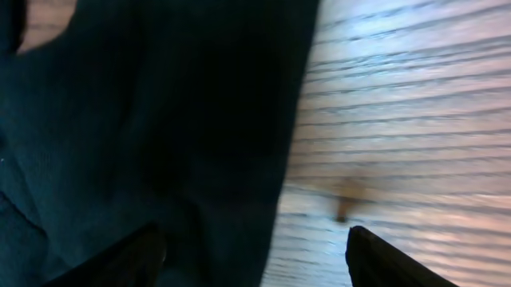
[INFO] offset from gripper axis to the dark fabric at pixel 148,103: 4.1 cm left; 4.3 cm up.
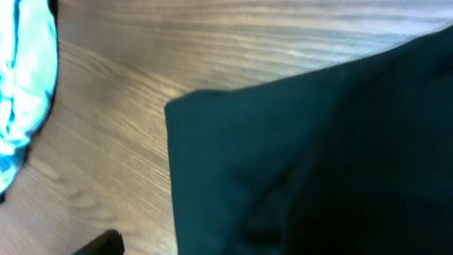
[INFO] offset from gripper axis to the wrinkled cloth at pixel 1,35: 24.9 cm left; 6.1 cm up.
